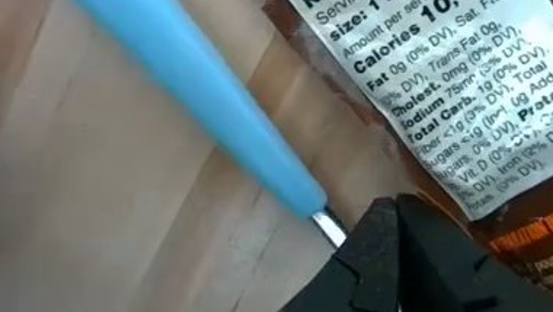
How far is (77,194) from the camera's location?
0.381 feet

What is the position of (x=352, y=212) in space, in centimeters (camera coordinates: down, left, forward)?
(1.3, -1.7, 10.6)

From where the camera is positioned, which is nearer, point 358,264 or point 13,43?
point 358,264

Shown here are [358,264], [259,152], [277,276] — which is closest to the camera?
[358,264]

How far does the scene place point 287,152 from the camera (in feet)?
0.319

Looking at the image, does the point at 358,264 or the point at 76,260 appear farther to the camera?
the point at 76,260

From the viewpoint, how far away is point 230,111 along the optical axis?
93 mm

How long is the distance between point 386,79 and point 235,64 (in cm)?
3.2

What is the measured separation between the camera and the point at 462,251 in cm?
7.3

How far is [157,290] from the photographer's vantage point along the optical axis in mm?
122

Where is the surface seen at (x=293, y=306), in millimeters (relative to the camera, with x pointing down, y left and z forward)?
(19, -2, 61)

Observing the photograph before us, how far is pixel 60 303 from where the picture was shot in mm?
128

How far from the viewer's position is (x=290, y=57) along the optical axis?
9.7cm

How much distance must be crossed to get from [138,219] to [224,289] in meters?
0.026

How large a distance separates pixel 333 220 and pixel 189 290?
0.136 ft

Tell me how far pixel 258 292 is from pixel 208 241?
1.8 cm

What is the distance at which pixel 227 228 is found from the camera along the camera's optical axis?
0.113m

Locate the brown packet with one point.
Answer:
[520, 85]
